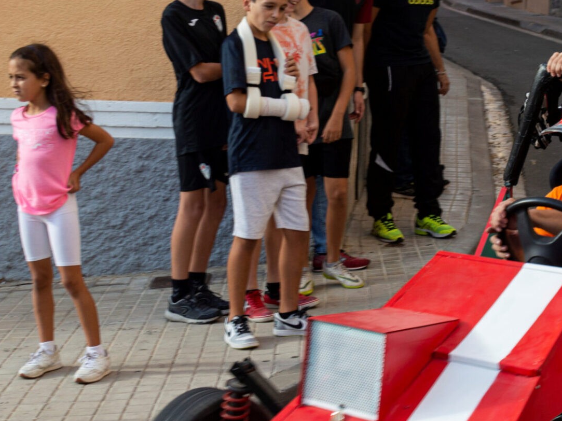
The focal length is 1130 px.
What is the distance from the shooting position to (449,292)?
3461 mm

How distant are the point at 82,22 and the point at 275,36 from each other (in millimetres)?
1930

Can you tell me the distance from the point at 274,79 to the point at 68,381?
1.82 meters

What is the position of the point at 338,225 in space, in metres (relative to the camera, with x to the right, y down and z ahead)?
(0.35, 0.09, 6.77)

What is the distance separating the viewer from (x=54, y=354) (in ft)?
17.8

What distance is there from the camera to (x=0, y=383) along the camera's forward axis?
5274mm

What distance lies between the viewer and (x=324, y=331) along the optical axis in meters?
3.19

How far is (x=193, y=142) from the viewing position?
20.5 feet

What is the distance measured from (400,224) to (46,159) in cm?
339

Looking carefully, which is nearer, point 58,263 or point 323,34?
point 58,263

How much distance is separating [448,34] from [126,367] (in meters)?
19.6

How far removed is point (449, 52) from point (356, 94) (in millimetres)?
13077

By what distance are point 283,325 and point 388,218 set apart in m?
1.99

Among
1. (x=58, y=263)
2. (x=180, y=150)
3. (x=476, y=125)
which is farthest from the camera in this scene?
(x=476, y=125)

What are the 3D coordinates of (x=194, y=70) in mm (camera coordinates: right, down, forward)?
(-465, -756, 6187)

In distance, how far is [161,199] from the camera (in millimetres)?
7363

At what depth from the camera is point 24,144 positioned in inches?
214

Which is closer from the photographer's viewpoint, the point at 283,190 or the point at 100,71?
the point at 283,190

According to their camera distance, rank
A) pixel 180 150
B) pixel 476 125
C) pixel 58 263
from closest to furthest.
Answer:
pixel 58 263
pixel 180 150
pixel 476 125

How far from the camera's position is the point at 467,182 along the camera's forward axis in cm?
939

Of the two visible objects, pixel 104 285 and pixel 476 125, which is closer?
pixel 104 285

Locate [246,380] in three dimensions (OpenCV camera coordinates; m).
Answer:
(-0.11, 0.52, 3.44)

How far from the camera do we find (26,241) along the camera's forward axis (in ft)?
17.5
